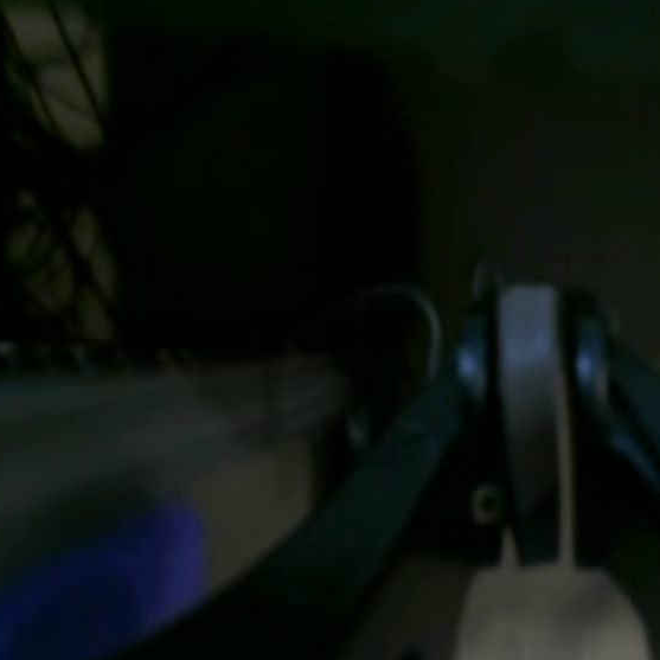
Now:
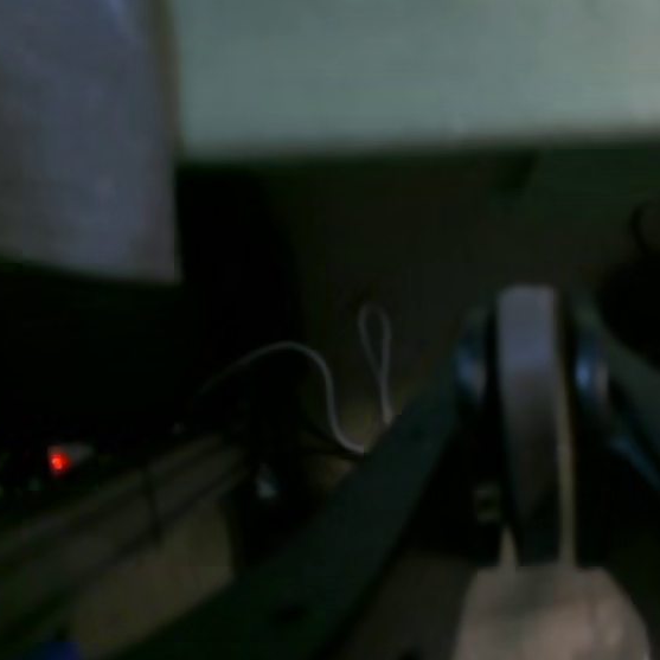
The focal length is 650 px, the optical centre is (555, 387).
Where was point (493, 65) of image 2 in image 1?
out of view
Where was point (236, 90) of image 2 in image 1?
out of view
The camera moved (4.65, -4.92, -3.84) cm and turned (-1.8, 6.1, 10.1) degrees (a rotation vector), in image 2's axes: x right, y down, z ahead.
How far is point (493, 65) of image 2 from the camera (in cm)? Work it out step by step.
In image 1: out of view, so can't triangulate
Estimated depth ≈ 18.9 cm
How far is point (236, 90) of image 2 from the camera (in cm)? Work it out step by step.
In image 1: out of view, so can't triangulate
Estimated depth ≈ 17.5 cm
